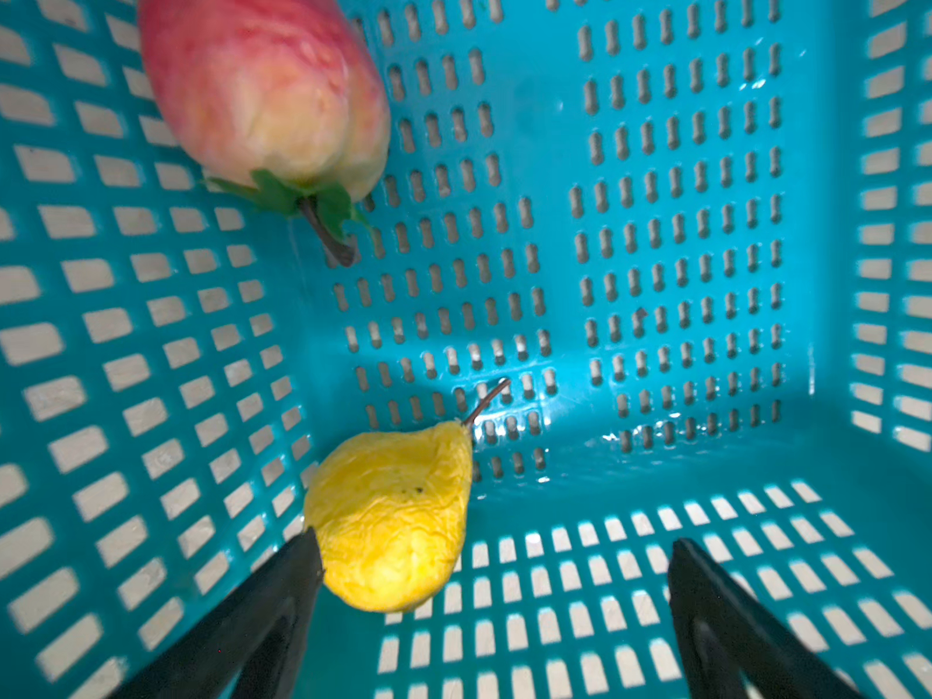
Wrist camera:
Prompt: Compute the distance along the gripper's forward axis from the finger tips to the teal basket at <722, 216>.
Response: 0.083 metres

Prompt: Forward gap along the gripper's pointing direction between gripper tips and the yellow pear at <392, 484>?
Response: 0.026 metres

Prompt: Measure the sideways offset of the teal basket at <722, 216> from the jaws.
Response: 0.086 metres right

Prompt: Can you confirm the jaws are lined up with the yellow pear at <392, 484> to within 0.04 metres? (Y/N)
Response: Y

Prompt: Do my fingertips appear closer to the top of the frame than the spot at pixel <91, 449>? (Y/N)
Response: N

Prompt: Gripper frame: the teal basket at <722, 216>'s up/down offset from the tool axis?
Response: 0.061 metres up

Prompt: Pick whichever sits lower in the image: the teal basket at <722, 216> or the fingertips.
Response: the fingertips

